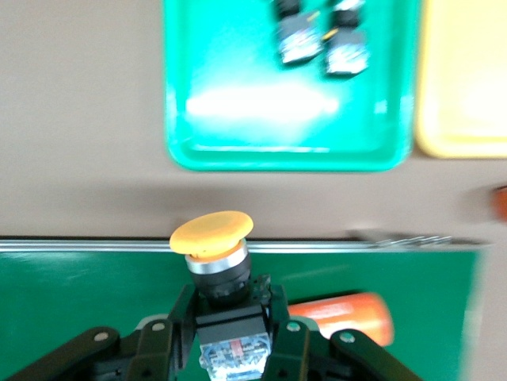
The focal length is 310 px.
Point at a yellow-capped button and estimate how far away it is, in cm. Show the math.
Pixel: (212, 235)
Edges: (170, 238), (249, 231)
Apparent size = sqrt((249 - 170)**2 + (238 - 231)**2) = 79 px
True size ~ 3.8 cm
Depth = focal length * true size / apparent size = 310 * 3.8 / 79 = 14.9 cm
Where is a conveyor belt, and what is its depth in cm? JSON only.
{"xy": [72, 302], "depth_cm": 27.2}
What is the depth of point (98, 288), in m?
0.272
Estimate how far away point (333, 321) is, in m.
0.274
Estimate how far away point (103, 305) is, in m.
0.275
